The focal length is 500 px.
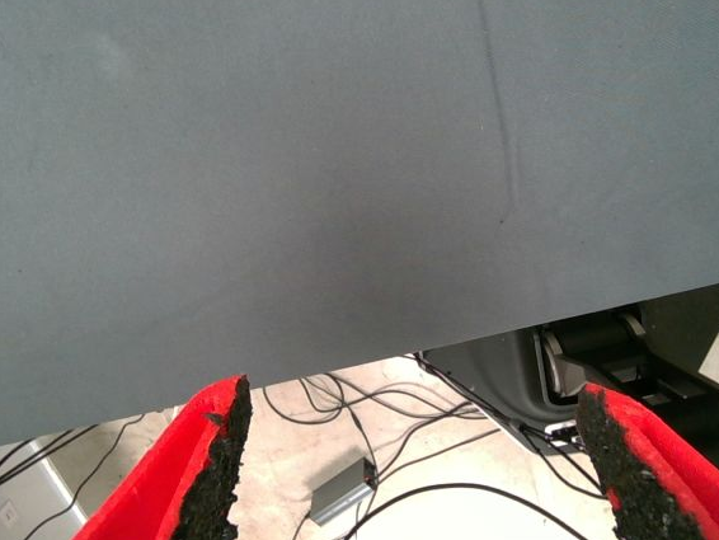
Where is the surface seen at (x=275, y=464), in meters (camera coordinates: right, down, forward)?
(-0.251, 0.579, 1.469)

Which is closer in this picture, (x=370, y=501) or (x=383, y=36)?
(x=383, y=36)

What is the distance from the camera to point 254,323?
11.23 inches

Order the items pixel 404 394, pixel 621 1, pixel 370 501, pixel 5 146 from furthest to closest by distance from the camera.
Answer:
1. pixel 370 501
2. pixel 404 394
3. pixel 5 146
4. pixel 621 1

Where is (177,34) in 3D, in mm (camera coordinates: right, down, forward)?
(-84, -109, 232)

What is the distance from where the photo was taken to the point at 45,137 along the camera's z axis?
0.25 m

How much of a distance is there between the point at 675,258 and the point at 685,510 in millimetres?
249

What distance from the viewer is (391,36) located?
23.2 centimetres

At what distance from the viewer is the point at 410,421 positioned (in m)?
1.41

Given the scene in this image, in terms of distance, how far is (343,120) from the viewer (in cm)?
24.6

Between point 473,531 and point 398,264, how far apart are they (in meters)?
1.57

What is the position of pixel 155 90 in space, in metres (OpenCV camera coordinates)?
(-0.098, -0.086, 0.241)

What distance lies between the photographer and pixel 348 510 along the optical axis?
4.958 ft

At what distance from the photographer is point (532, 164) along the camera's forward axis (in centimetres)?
25.4

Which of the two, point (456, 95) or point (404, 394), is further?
point (404, 394)

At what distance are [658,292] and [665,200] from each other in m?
0.06

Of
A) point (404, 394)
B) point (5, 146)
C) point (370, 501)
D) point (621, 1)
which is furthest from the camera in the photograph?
point (370, 501)

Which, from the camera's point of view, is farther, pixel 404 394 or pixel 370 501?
pixel 370 501

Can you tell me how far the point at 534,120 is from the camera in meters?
0.25

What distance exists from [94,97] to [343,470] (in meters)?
1.40

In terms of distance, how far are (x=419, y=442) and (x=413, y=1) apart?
1.37 m

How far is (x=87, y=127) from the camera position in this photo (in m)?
0.25
